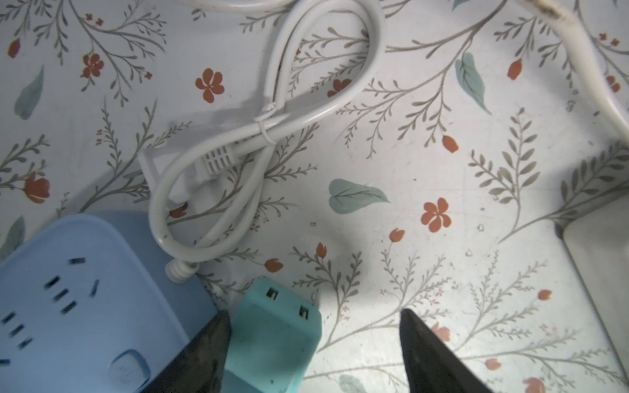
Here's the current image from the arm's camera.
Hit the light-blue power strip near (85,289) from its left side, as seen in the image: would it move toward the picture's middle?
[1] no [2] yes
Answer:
2
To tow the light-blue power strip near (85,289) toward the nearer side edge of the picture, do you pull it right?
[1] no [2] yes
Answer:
1
